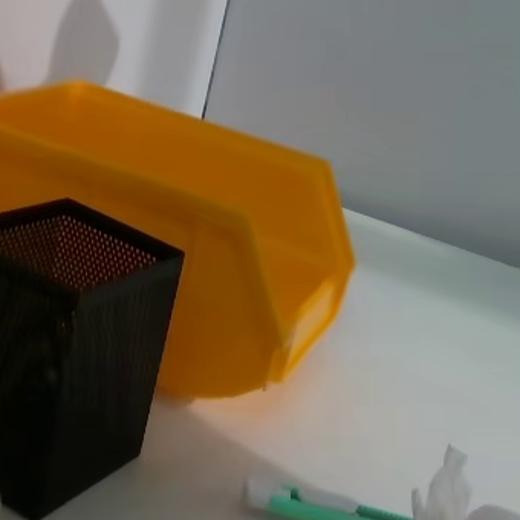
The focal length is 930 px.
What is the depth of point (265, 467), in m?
0.469
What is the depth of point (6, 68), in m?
0.602
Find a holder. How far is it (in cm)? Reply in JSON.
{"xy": [51, 347], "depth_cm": 36.7}
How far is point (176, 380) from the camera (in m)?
0.500
